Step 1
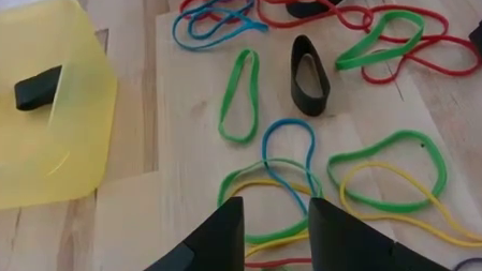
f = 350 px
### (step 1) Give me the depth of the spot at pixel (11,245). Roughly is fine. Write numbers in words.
two hundred twenty millimetres

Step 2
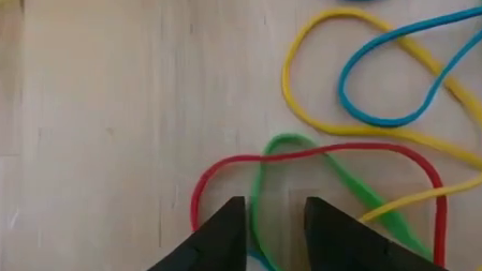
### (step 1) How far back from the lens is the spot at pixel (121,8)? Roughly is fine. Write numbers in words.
three hundred twenty-six millimetres

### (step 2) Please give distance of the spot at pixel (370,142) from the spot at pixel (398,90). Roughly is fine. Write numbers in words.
nineteen millimetres

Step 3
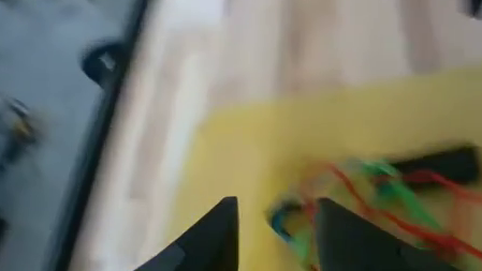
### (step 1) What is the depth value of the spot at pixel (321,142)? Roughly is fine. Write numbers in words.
two hundred eighteen millimetres

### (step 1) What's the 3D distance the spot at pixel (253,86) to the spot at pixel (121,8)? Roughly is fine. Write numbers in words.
one hundred sixty-three millimetres

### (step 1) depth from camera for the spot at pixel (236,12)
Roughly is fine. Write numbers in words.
two hundred ninety millimetres

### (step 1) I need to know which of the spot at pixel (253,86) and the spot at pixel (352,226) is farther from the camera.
the spot at pixel (253,86)

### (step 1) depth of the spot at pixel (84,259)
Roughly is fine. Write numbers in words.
two hundred six millimetres

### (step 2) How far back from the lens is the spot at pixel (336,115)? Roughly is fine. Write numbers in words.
one hundred twelve millimetres

